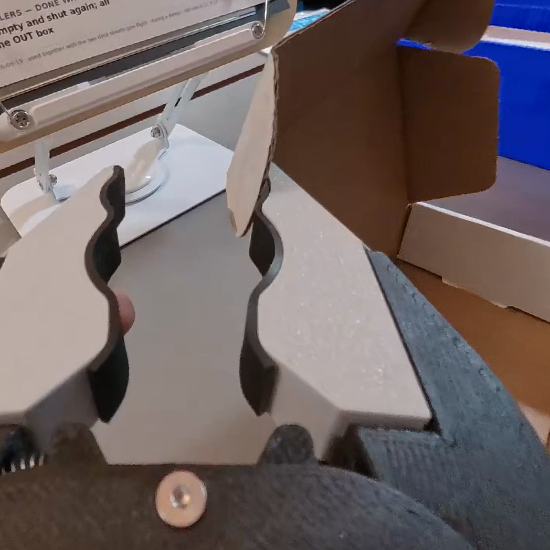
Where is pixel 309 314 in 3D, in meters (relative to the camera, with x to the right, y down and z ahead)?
(0.006, 0.006, 0.085)

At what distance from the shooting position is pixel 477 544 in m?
0.061

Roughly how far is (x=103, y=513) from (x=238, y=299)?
0.842 feet

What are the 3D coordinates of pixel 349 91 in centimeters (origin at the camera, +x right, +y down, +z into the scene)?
(3.4, -8.9, 20.0)

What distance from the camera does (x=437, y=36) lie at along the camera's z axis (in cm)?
20.9

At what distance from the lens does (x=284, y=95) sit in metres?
0.137

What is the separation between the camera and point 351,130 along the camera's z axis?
213mm

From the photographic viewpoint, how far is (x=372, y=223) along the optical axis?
0.265 metres

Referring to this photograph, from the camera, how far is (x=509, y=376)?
0.275m

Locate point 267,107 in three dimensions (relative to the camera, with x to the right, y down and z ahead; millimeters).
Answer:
(-2, -48, 116)

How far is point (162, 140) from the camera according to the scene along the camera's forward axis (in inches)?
17.27

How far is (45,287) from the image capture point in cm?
7.9

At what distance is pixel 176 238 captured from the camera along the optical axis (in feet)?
1.148
